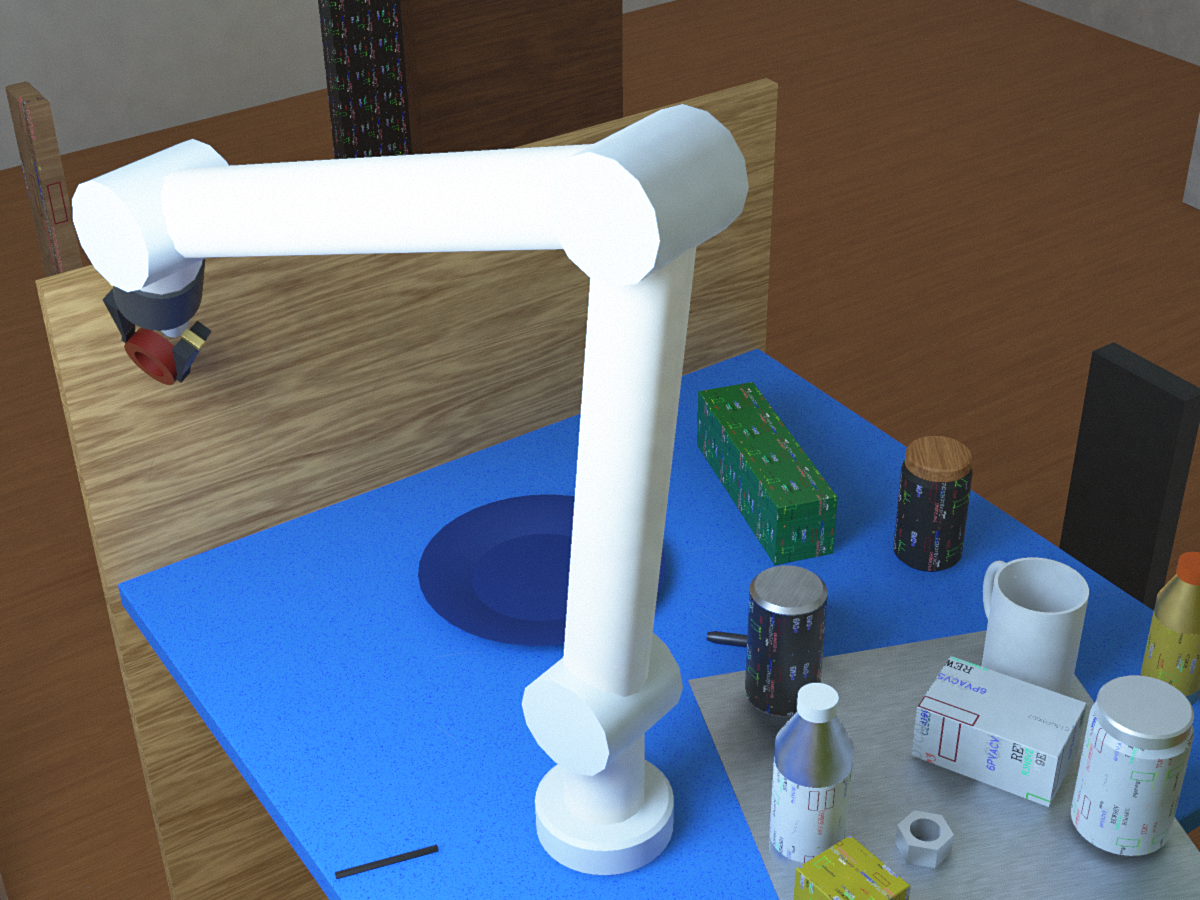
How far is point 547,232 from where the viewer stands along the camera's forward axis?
1063mm

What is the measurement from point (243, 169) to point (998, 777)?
77.3cm

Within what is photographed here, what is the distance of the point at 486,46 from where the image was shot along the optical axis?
11.790 ft

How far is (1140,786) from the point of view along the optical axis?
1306 millimetres

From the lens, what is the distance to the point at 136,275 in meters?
1.230

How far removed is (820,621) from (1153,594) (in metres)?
1.515

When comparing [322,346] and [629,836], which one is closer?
[629,836]

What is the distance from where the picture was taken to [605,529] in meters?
1.173

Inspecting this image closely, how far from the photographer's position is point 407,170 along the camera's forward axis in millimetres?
1112

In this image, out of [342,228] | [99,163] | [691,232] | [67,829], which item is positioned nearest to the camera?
[691,232]

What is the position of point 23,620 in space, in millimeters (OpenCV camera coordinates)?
(-971, 287, 2881)

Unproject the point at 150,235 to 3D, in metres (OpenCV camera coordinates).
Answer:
(-0.317, -0.151, 1.207)

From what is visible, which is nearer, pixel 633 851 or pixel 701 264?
pixel 633 851

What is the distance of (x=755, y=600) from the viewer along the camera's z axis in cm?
144.0

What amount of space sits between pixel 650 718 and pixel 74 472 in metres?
2.216

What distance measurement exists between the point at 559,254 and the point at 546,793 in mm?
635

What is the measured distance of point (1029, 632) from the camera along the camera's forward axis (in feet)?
4.761
